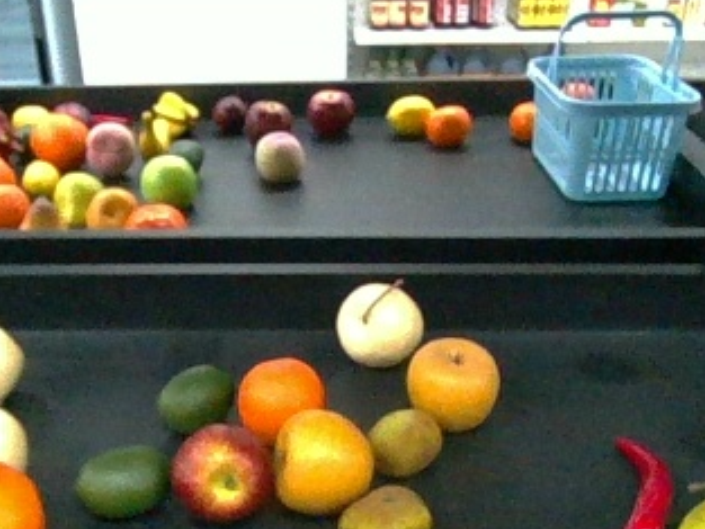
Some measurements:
### The shelf @ x=561, y=386: less than 200 centimetres from camera?
Yes.

### Is the gap between the camera and the surface at x=665, y=187 smaller than 200 centimetres?
Yes.

### Tell me the distance from the viewpoint to the surface at x=514, y=377. Use centimeters. Roughly is fine. Write numbers in words.
Ninety centimetres.

### Let me check the distance from the shelf @ x=561, y=386 to the surface at x=183, y=122. Use centimeters. Roughly is fine. Write numbers in words.
Ninety-six centimetres.

### Tell which is farther away: the surface at x=431, y=435 or the surface at x=552, y=172.
The surface at x=552, y=172.

### Looking from the camera, how much further away is the surface at x=183, y=122 than the surface at x=156, y=471? Use centimeters. Roughly is fine. Write numbers in words.
Ninety-one centimetres.

### What's the depth of the surface at x=422, y=446 in this frame? Use centimeters. Roughly is fine. Write numbers in words.
Seventy-five centimetres.

